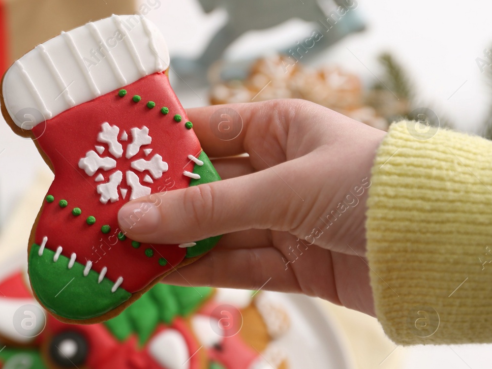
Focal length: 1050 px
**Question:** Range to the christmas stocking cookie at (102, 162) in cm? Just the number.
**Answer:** 42.3

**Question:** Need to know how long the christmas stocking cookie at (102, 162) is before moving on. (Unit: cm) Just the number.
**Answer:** 12.2

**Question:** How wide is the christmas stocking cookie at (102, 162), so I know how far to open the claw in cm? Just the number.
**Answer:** 8.4

